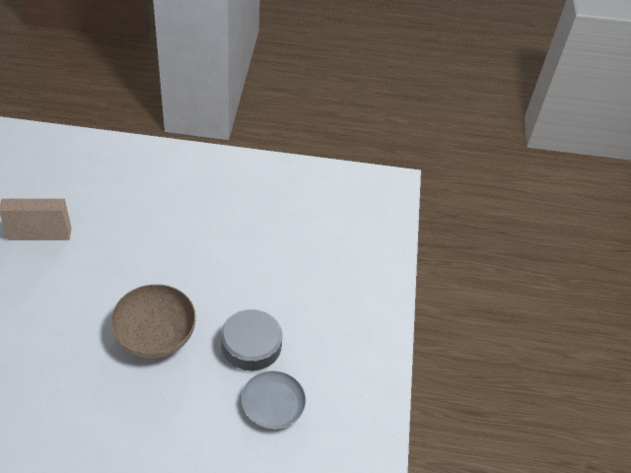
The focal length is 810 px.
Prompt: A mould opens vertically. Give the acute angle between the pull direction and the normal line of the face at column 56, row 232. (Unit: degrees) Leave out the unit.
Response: 90

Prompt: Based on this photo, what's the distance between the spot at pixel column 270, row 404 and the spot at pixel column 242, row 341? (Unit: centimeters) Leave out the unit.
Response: 9.3

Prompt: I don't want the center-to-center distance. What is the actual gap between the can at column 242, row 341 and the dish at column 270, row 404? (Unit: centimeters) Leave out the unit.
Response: 1.1

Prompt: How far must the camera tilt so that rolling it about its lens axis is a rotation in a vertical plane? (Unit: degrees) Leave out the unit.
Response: 49

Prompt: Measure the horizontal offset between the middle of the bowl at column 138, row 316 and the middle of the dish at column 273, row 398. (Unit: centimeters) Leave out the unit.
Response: 20.0

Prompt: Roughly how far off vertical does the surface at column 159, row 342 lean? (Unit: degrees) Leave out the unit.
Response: 89

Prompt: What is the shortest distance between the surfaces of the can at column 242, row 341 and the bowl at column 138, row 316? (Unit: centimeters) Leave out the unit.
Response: 3.7

